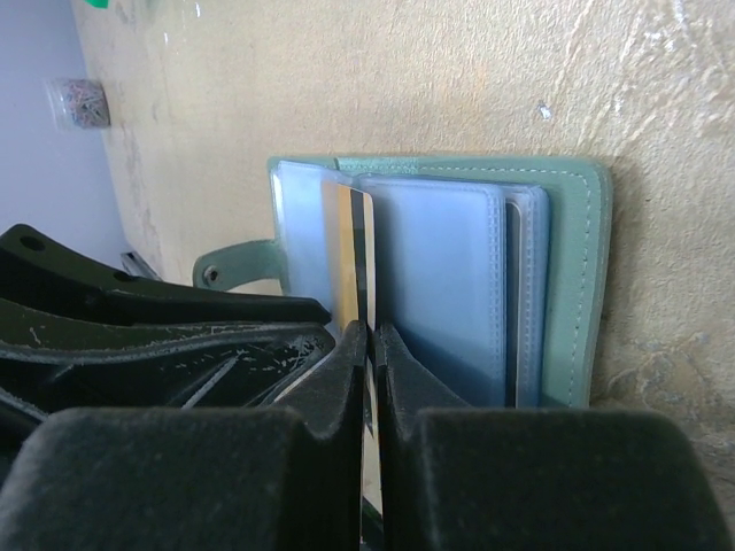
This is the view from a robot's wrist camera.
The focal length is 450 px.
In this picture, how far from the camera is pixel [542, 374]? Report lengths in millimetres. about 102 mm
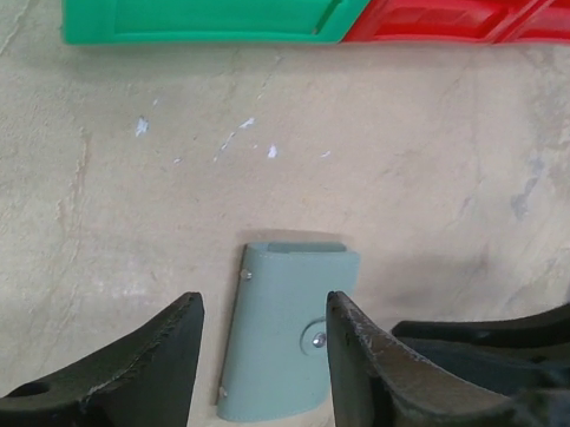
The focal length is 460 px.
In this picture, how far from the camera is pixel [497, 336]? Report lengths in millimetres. about 273 mm
